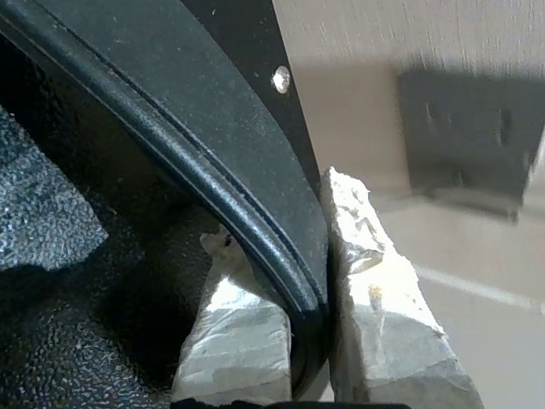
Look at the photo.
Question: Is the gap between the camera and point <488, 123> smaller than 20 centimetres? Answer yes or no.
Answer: no

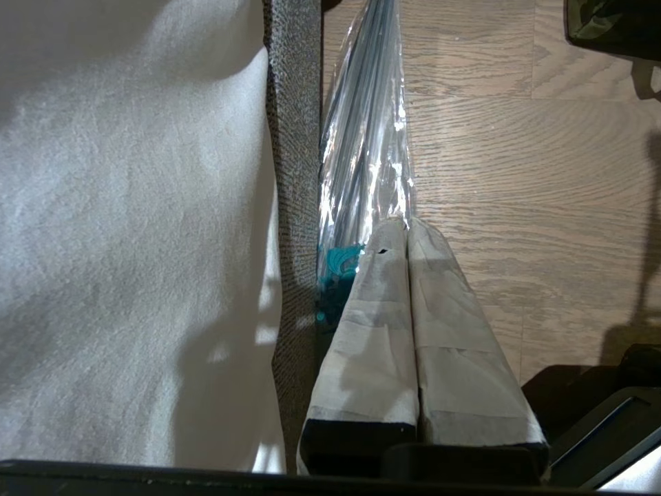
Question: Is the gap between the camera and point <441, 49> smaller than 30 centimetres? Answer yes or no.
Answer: no

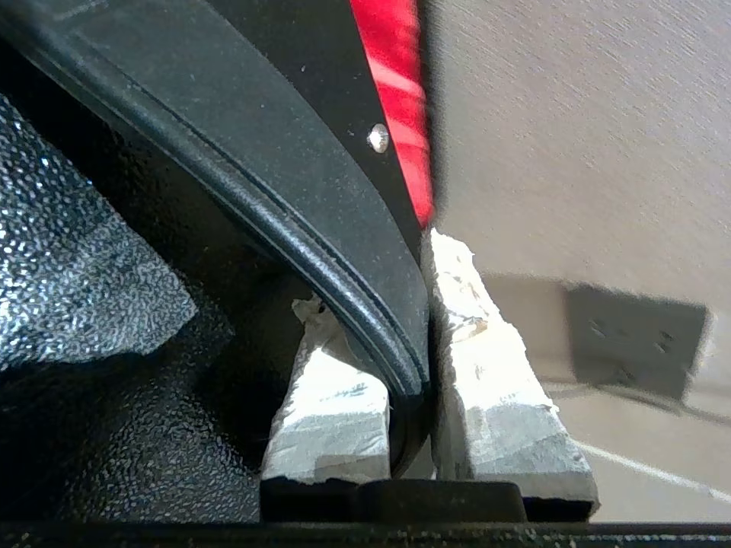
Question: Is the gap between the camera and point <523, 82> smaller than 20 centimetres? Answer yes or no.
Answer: no

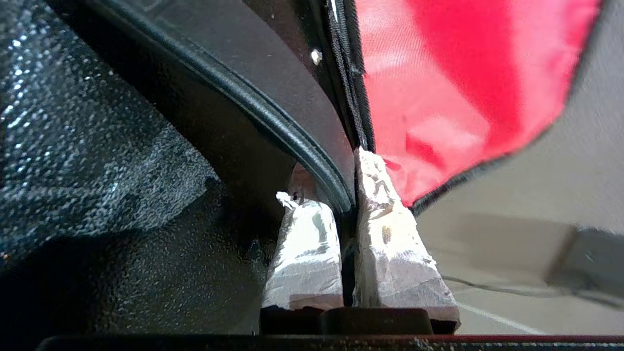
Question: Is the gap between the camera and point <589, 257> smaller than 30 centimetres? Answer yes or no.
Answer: no

